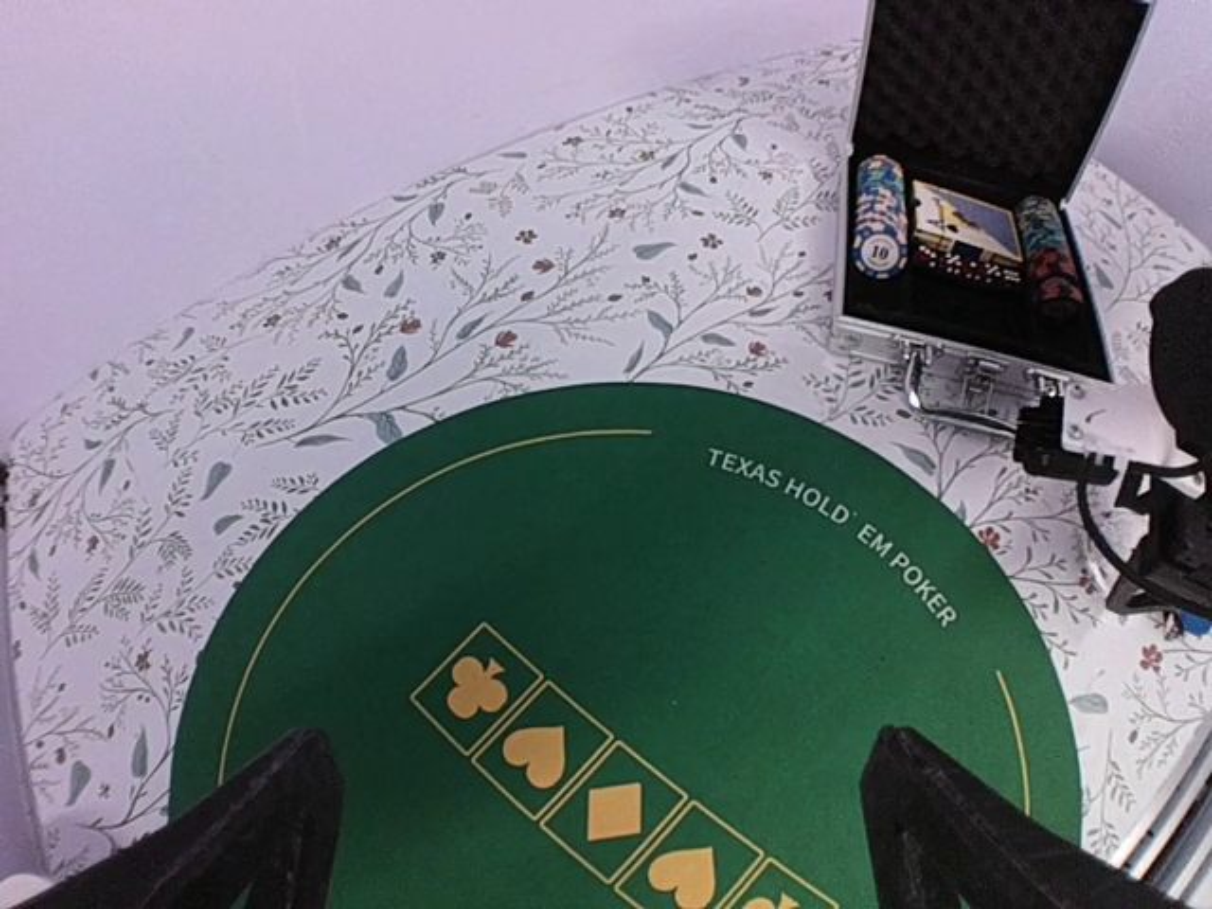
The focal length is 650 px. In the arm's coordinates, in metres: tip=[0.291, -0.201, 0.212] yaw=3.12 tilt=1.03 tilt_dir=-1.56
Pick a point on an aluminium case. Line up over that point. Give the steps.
Aluminium case: at (966, 360)
Going straight down, the gripper lands at: (627, 806)
Gap right in the picture ~ 0.218 m
Gap up in the picture ~ 0.232 m
Picture right, in the arm's axes = (cos(yaw), sin(yaw)) = (cos(3.12), sin(3.12)) = (-1.000, 0.022)
Picture up, in the arm's axes = (-sin(yaw), cos(yaw)) = (-0.022, -1.000)
Move = gap right * picture right + gap up * picture up = 0.218 * (-1.000, 0.022) + 0.232 * (-0.022, -1.000) = (-0.223, -0.227) m
New position = tip + move = (0.291, -0.201) + (-0.223, -0.227) = (0.068, -0.428) m
Length of the move = sqrt((-0.223)**2 + (-0.227)**2) = 0.318 m
Lined up to begin with (within 0.02 m)? 0.318 >= 0.02, so no
